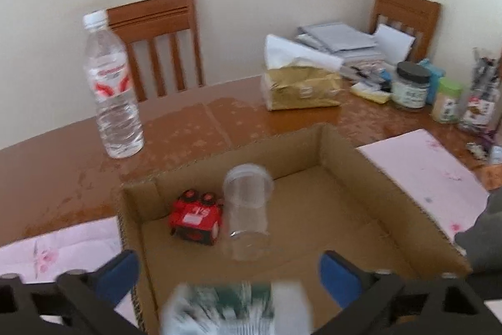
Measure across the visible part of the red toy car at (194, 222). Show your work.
True span: about 4.8 cm
Endpoints: (190, 240), (201, 195)
Span in the image = sqrt((201 - 190)^2 + (240 - 195)^2) = 46 px
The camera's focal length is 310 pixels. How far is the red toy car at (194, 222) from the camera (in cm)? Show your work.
Distance from the camera = focal length * true span / span in the image = 310 * 4.8 / 46 = 32.3 cm
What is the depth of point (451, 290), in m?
0.07
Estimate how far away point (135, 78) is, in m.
1.09
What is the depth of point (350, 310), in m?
0.07
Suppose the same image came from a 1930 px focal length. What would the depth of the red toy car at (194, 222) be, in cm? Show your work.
Distance from the camera = focal length * true span / span in the image = 1930 * 4.8 / 46 = 201.4 cm
